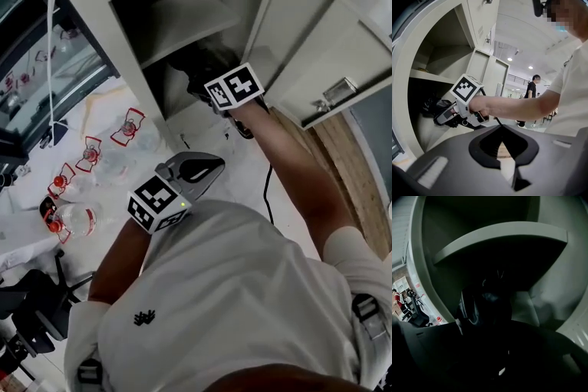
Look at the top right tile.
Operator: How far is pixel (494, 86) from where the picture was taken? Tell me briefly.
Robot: Somewhere near 36.4 centimeters.
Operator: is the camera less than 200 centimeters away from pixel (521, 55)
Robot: no
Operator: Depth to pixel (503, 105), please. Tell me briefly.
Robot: 17.3 centimeters or so.
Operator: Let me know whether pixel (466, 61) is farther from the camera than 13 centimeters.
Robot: yes
